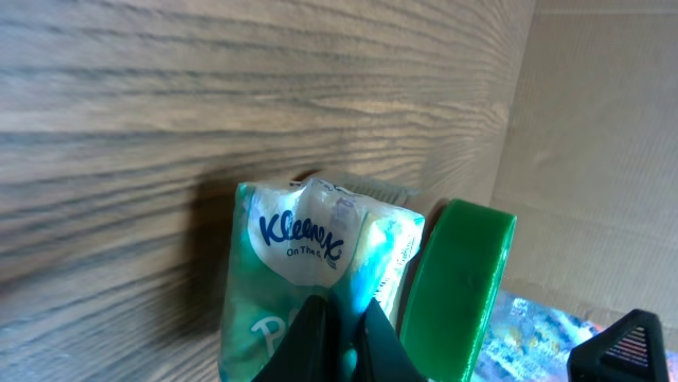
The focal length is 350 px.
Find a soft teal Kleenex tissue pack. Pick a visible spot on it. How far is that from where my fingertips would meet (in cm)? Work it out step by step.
Where the fingertips would meet: at (336, 313), depth ~ 9.5 cm
Soft teal Kleenex tissue pack: at (325, 242), depth ~ 8.8 cm
Forward = object depth - fingertip depth = 8.8 - 9.5 = -0.7 cm
Right of the fingertips ~ -0.3 cm
Down from the fingertips ~ -2.1 cm
Straight-line distance = sqrt(forward**2 + right**2 + down**2) = sqrt((-0.7)**2 + (-0.3)**2 + (-2.1)**2) = 2.2 cm
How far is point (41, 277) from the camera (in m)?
0.08
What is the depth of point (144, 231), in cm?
9.6
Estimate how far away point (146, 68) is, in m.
0.09
